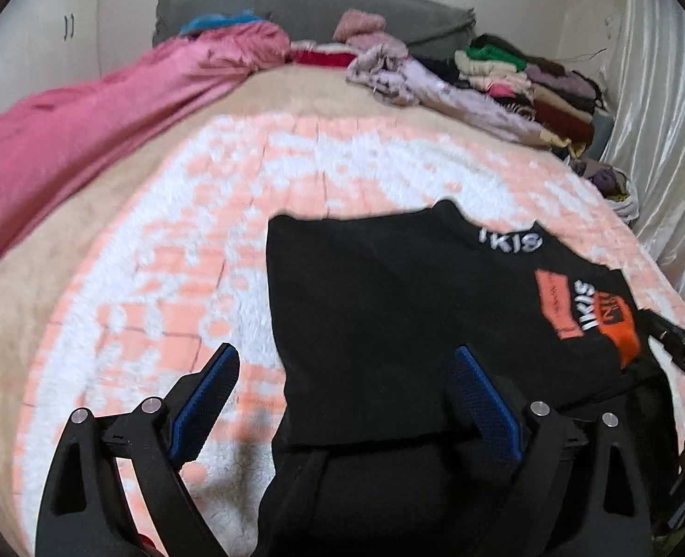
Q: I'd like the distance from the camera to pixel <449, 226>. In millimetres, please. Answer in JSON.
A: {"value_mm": 239}
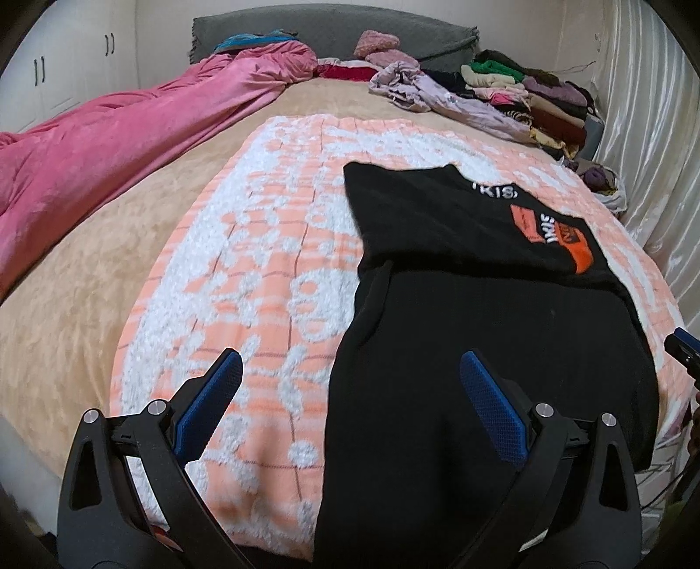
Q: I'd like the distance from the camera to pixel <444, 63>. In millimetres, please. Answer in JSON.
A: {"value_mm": 1399}
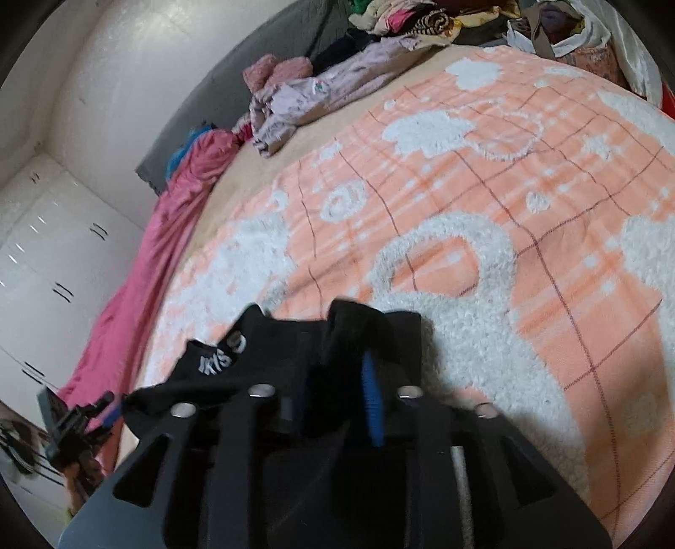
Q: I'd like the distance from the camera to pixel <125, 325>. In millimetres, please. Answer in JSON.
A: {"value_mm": 593}
